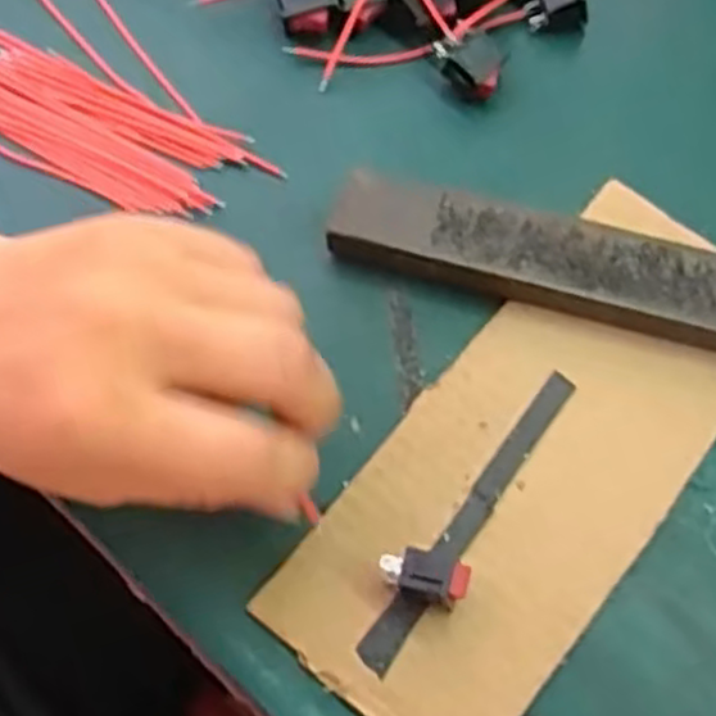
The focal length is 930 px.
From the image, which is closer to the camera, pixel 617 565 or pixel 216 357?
pixel 216 357

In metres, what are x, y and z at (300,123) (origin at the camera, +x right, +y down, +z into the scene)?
(-0.021, -0.086, 0.354)

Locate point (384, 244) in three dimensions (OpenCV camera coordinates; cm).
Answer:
(0.9, -3.7, 31.4)

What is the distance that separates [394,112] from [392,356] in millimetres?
99

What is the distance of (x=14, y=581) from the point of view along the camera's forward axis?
1.472ft

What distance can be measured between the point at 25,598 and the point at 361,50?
29.3cm

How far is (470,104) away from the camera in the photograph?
1.163ft

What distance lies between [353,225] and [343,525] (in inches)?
3.89

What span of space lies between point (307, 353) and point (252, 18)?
0.181 meters

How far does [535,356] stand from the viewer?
309 millimetres

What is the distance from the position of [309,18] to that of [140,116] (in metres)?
0.072

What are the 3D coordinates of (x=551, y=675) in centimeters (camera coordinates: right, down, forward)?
(5.8, 9.5, 26.9)

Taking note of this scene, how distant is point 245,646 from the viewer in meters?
0.276

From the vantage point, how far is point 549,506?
28.9cm

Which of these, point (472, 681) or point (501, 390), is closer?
point (472, 681)

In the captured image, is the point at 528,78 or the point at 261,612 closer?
the point at 261,612

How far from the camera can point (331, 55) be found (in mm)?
357

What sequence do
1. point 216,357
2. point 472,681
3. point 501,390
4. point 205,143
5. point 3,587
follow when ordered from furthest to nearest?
point 3,587
point 205,143
point 501,390
point 472,681
point 216,357

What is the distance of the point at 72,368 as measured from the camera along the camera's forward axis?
8.83 inches

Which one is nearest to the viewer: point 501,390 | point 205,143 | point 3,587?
point 501,390

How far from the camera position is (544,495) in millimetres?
290

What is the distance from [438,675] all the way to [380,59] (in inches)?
8.96

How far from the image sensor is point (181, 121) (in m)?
0.347
